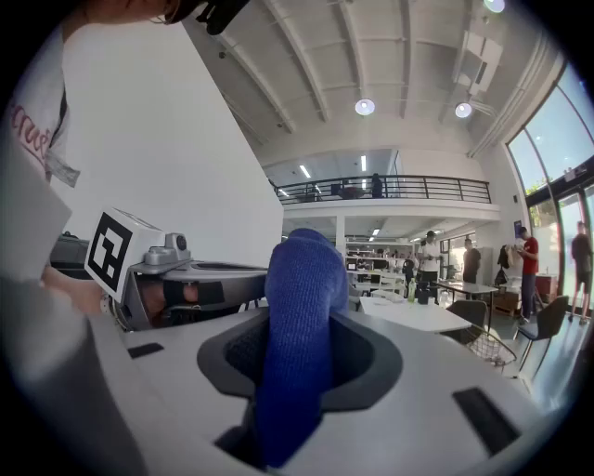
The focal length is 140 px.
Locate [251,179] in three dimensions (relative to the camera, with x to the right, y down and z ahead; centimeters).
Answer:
(-69.1, -82.0, 183.8)

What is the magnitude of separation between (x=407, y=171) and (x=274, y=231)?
4571 millimetres

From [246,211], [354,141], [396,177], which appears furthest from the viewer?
[354,141]

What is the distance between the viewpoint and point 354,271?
3.75 metres

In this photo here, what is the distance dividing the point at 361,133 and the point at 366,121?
2.011ft

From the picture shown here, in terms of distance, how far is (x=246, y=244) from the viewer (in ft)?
5.98

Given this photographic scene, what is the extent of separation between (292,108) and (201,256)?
6.00 metres

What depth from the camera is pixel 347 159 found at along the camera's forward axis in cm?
582.5

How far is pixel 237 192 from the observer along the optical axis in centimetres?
160.9

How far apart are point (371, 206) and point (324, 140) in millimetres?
3125

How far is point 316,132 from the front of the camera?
186.64 inches

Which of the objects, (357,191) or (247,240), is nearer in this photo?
(247,240)

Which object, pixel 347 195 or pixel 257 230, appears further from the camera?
pixel 347 195

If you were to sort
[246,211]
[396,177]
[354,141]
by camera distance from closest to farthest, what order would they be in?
[246,211]
[396,177]
[354,141]

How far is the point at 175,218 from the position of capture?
93.6 cm

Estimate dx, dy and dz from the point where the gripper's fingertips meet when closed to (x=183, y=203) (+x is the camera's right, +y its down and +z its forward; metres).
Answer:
(-0.998, -0.353, 0.879)

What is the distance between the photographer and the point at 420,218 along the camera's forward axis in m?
3.25

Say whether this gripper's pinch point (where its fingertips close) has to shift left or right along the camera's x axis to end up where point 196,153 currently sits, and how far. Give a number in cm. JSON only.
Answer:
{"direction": "left", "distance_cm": 97.4}

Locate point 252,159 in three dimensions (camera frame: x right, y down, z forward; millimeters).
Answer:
(-695, -1160, 1858)

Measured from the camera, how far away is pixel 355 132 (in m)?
4.16

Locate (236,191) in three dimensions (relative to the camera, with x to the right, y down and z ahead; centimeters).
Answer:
(-78.5, -56.6, 159.3)

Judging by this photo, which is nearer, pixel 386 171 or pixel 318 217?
pixel 318 217

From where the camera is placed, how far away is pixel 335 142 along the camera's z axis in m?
4.44

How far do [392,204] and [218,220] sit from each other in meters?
4.01

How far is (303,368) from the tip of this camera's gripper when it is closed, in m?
0.10

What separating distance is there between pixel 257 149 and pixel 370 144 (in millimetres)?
4922

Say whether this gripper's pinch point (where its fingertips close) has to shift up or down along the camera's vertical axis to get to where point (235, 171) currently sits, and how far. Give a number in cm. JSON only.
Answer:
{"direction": "up", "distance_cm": 87.1}
